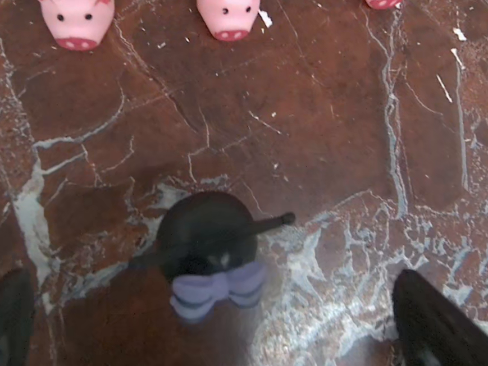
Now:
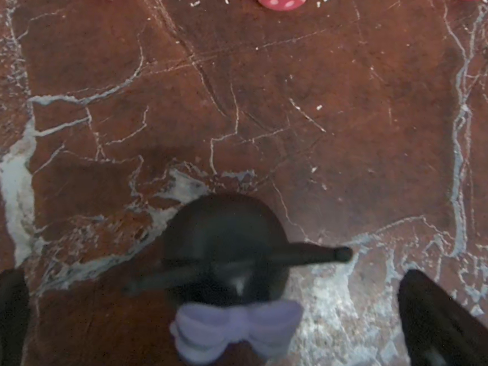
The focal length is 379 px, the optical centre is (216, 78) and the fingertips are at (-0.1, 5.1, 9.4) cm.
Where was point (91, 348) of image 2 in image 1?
[110, 342]
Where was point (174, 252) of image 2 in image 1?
[165, 242]
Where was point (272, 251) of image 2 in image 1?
[240, 227]
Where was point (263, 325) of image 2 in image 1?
[238, 282]
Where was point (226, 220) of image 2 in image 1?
[204, 213]
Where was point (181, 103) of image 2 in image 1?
[159, 128]
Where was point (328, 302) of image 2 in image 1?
[301, 272]
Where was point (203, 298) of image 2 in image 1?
[191, 271]
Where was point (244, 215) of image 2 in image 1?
[217, 206]
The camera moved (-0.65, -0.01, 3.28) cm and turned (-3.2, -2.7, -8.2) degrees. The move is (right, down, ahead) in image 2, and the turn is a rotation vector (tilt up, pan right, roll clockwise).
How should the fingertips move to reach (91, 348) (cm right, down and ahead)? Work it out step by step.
Match in image 1: (110, 342)
Lens distortion: small
With the camera's turn undone = (110, 342) rotated by (3.2, 2.7, 8.2) degrees = (99, 293)
Disparity in y = 293 - 348 = -55 px
Pixels from centre = 293 - 78 = 215 px
Depth = (focal length × move down - pixels from centre × move ahead) / disparity = (379 × (-0.01) - 215 × 3.28) / (-55) = (-3.79 - 705.2) / (-55) = -708.99 / (-55) = 12.9 cm
Right of the camera ≈ -4.3 cm
Down from the camera ≈ 8.6 cm
Offset = (right, down, depth) - fingertips = (-4.3, 8.6, 12.9) - (-0.1, 5.1, 9.4) = (-4.2, 3.5, 3.5) cm
Between the fingers? no
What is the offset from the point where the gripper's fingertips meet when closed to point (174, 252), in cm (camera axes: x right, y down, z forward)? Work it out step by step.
Match in image 1: (165, 242)
Lens distortion: small
With the camera's turn undone = (165, 242) rotated by (3.2, 2.7, 8.2) degrees = (163, 209)
Disparity in y = 209 - 252 = -43 px
Pixels from centre = 209 - 78 = 131 px
Depth = (focal length × move down - pixels from centre × move ahead) / disparity = (379 × (-0.01) - 131 × 3.28) / (-43) = (-3.79 - 429.68) / (-43) = -433.47 / (-43) = 10.1 cm
Right of the camera ≈ -1.1 cm
Down from the camera ≈ 4.4 cm
Offset = (right, down, depth) - fingertips = (-1.1, 4.4, 10.1) - (-0.1, 5.1, 9.4) = (-1.0, -0.7, 0.7) cm
Between the fingers? maybe
